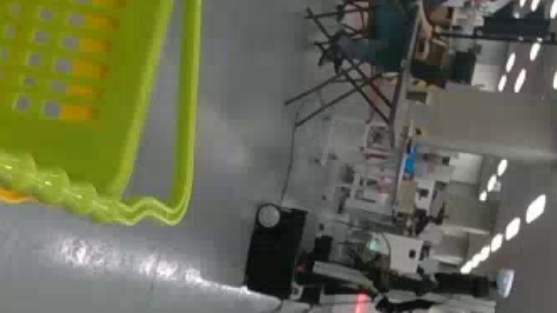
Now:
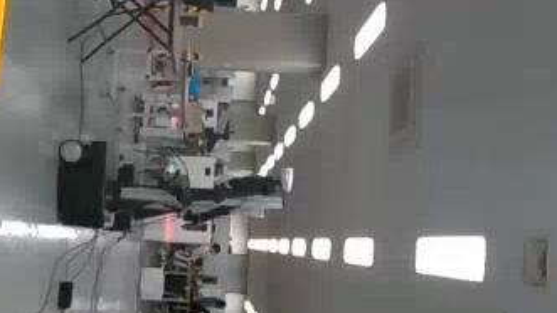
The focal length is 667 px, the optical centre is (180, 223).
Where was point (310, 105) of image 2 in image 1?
[542, 198]
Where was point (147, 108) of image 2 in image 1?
[356, 180]
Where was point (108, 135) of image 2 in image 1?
[311, 203]
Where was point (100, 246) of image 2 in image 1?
out of view
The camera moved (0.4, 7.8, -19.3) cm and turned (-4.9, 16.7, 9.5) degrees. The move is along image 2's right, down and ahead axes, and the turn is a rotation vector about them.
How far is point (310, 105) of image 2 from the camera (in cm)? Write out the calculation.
Same point in image 1: (542, 198)
Lens distortion: small
With the camera's turn undone = (542, 198) rotated by (4.9, -16.7, -9.5) degrees = (310, 107)
Parallax in y = 107 − 105 = 2 px, too small to triangulate
Depth by eye ≈ 920.6 cm
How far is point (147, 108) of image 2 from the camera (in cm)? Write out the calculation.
Same point in image 1: (356, 180)
Lens distortion: small
With the camera's turn undone = (356, 180) rotated by (4.9, -16.7, -9.5) degrees = (145, 112)
Parallax in y = 112 − 108 = 4 px, too small to triangulate
Depth by eye ≈ 778.0 cm
